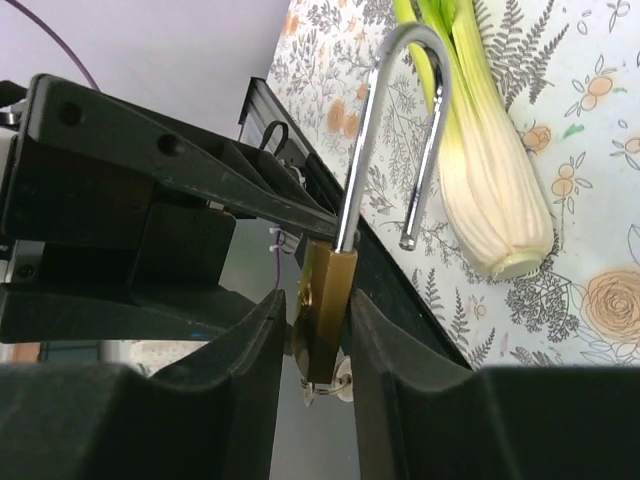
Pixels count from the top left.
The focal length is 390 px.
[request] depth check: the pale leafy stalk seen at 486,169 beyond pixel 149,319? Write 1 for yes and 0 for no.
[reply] 1
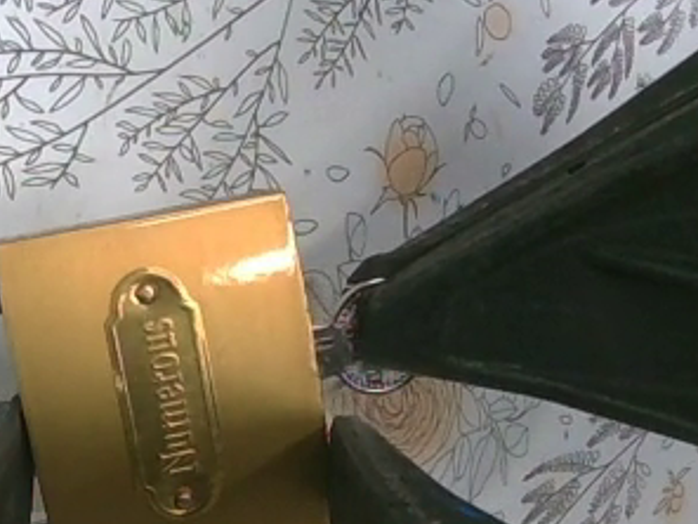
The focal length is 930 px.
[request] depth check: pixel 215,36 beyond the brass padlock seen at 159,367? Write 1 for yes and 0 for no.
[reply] 1
